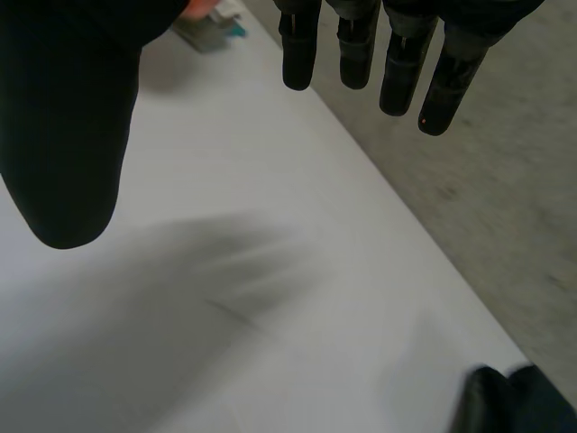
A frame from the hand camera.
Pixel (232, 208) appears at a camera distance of 296 millimeters.
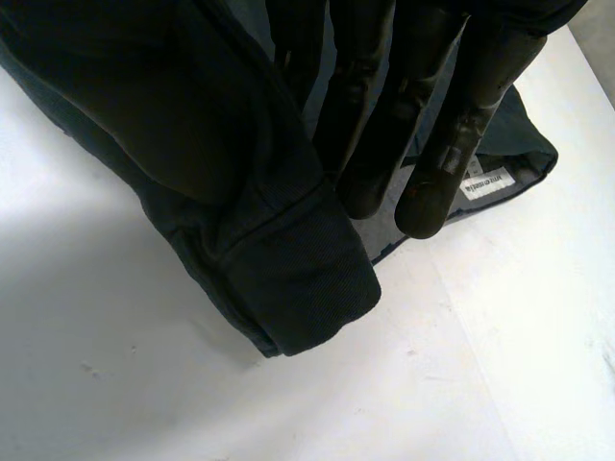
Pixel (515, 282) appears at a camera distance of 290 millimeters.
